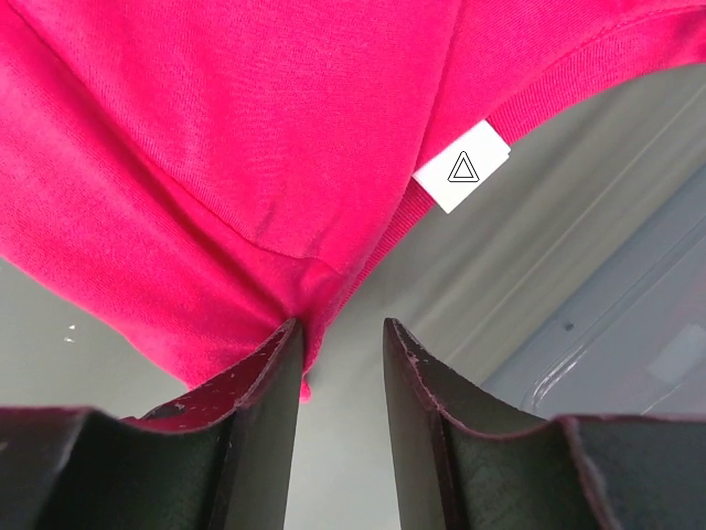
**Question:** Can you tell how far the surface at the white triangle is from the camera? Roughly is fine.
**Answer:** 14 centimeters

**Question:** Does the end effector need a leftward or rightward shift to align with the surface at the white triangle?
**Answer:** Right

